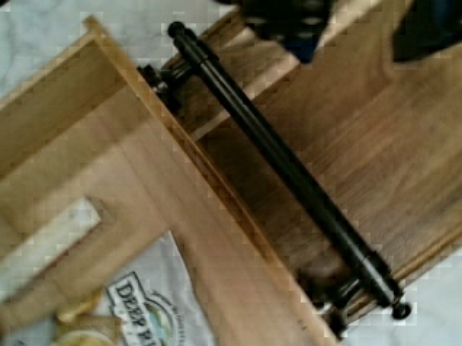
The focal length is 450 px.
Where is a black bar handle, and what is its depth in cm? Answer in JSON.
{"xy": [368, 265], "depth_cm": 33.1}
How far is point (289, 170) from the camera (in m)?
0.356
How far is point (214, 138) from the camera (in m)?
0.442
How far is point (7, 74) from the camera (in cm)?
51.1
